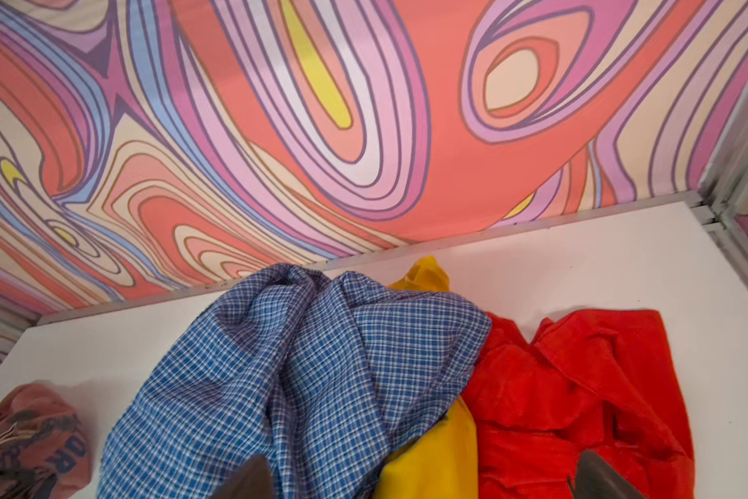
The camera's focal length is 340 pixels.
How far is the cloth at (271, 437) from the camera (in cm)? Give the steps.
Actual size ≈ 18.2 cm
Edge pixels: (154, 370), (370, 495)
Apparent size = √((370 − 154)² + (495 − 370)²) = 250 px
Depth = focal length × actual size ÷ apparent size = 340 × 18.2 ÷ 250 = 24.8 cm
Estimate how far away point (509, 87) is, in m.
0.369
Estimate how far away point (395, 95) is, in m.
0.376
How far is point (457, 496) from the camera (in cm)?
24.2
